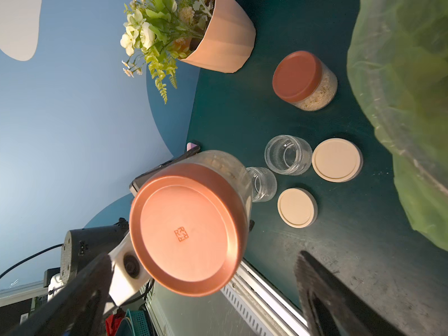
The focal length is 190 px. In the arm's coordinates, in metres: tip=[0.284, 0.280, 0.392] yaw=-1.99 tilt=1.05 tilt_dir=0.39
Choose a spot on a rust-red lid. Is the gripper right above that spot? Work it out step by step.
Rust-red lid: at (299, 70)
Where the gripper would land: (234, 254)
Offset right in the picture ≈ -0.047 m (measured in the arm's xy plane; from this camera angle, the point appears right of the landing spot)
Offset up in the picture ≈ 0.233 m
Picture right, in the arm's axes = (cos(yaw), sin(yaw)) = (cos(-1.99), sin(-1.99)) = (-0.407, -0.913)
Picture up, in the arm's axes = (-sin(yaw), cos(yaw)) = (0.913, -0.407)
Move = offset right × picture right + offset up × picture up = -0.047 × (-0.407, -0.913) + 0.233 × (0.913, -0.407) = (0.232, -0.052) m
Goal = tip + move = (0.284, 0.280) + (0.232, -0.052) = (0.516, 0.228) m
Length of the move = √(0.232² + (-0.052)²) = 0.238 m
Lined up (within 0.02 m)? 0.238 ≥ 0.02, so no
